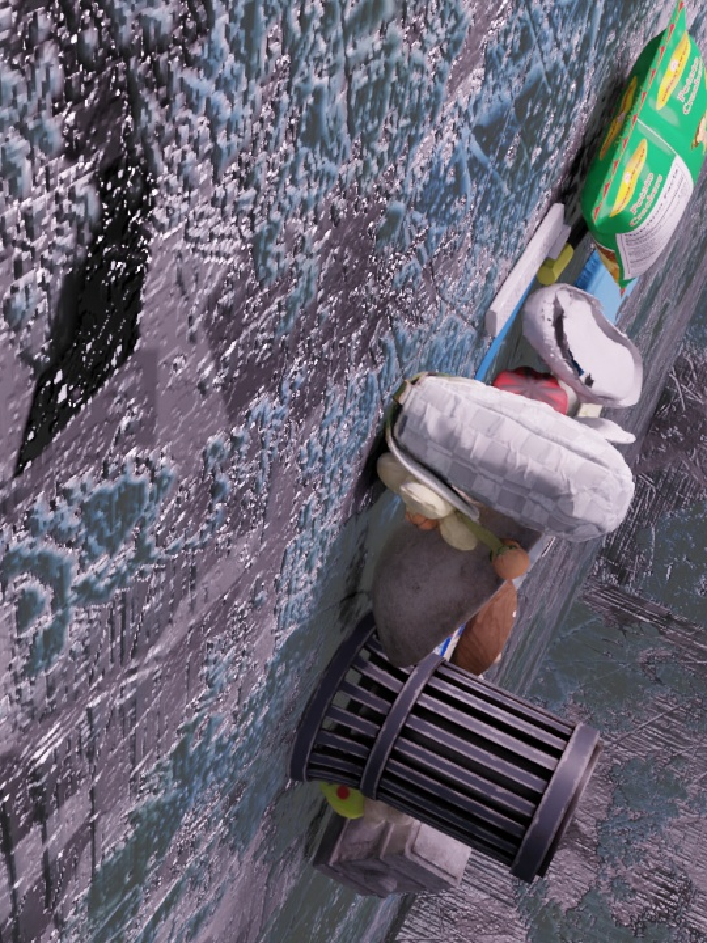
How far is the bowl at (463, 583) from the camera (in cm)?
95.1
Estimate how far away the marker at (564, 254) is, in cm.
110.5
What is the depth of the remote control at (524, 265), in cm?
98.8
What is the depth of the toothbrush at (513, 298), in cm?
103.7
